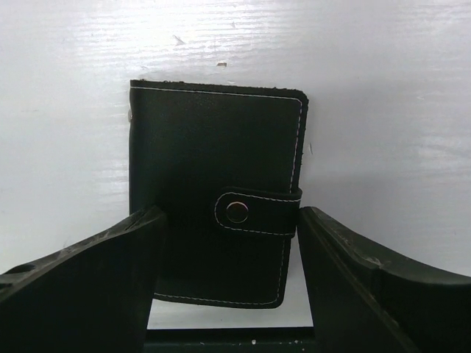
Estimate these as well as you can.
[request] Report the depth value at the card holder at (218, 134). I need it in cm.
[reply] Around 13.8 centimetres.
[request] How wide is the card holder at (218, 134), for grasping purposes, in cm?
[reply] Around 7.8 centimetres.
